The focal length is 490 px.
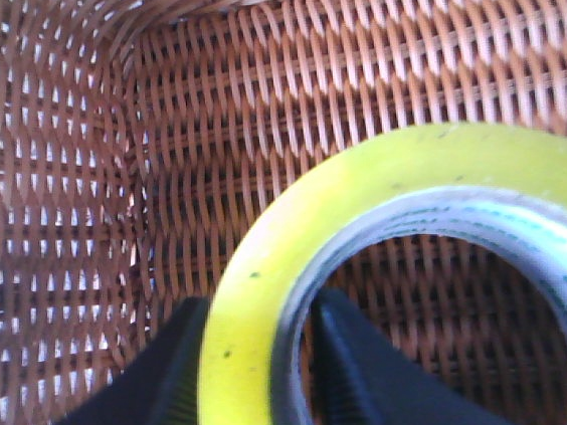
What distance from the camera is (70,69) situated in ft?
0.598

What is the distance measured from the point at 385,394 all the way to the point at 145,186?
14.3 centimetres

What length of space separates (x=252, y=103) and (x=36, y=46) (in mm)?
79

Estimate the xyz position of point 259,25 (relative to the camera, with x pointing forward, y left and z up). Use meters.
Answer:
(0.190, 0.009, 0.073)

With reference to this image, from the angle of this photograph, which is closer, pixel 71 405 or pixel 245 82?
pixel 71 405

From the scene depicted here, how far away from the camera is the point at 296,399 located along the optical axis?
0.095m

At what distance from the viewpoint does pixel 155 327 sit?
0.586ft

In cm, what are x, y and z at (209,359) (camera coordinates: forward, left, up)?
(8.9, 1.3, -2.6)

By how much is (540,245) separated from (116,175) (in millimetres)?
145

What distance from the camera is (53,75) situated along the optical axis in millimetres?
176

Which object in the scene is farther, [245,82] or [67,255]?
[245,82]

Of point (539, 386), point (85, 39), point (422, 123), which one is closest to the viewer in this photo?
point (539, 386)

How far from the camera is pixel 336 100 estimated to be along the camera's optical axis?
0.178 metres

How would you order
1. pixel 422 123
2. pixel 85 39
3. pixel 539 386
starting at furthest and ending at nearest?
pixel 85 39
pixel 422 123
pixel 539 386

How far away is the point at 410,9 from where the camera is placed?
177 millimetres

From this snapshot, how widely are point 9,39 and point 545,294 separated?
18.5cm

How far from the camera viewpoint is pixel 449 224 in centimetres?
12.9

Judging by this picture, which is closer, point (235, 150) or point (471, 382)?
point (471, 382)

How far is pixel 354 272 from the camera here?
165 mm

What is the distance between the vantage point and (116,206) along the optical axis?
185 millimetres

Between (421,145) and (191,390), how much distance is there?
2.39 inches

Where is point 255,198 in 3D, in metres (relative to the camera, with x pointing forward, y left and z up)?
(0.182, 0.010, 0.005)
